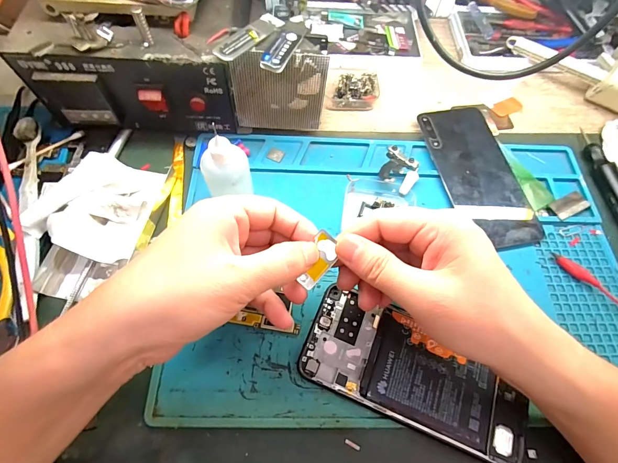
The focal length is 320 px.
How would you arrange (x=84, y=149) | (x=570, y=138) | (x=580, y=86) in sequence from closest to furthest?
(x=84, y=149) < (x=570, y=138) < (x=580, y=86)

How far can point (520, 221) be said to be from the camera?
29.3cm

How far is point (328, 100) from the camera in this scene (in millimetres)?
354

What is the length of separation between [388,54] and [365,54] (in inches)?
1.16

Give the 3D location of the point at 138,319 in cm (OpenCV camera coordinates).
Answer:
(-7.6, 3.9, 14.2)

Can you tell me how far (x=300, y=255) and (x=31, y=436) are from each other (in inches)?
6.04

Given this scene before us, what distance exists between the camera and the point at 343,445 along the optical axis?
8.58 inches

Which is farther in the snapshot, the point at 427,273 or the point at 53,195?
the point at 53,195

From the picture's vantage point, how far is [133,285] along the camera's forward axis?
149mm

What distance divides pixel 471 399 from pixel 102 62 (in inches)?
14.37

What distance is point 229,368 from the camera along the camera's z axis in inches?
9.15

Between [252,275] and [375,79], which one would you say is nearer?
[252,275]

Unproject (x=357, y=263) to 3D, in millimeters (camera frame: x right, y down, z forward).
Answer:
(29, 19, 192)

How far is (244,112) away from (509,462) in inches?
13.22

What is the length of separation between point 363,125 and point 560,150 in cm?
20.4

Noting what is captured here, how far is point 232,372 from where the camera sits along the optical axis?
0.231 metres

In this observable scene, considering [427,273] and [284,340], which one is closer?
[427,273]

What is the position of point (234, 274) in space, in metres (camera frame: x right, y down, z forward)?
(-0.037, 0.021, 0.160)

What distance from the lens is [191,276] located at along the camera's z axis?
0.154 meters

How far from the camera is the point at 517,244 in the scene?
0.283m

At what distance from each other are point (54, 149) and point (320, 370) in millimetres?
310

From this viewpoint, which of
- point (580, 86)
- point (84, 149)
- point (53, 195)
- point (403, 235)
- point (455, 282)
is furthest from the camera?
point (580, 86)

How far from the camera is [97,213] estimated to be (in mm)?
267
